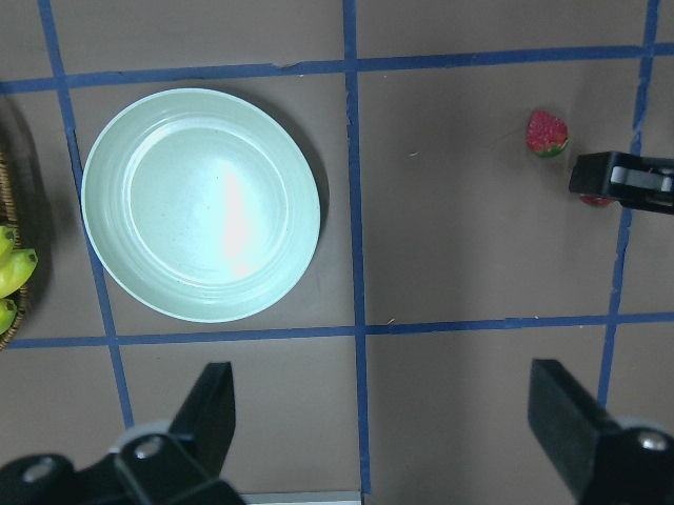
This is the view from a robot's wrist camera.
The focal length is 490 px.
Input: Estimate how much forward motion is left before the fingertips come level with the plate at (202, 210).
Output: I'd say 27.7 cm.
Input: Sideways move to line up with the strawberry at (546, 132), please.
Output: Should be 14.2 cm right.
Input: From the hand camera, give the strawberry at (546, 132)'s vertical offset from the gripper centerline.
Output: Looks like 8.3 cm up.
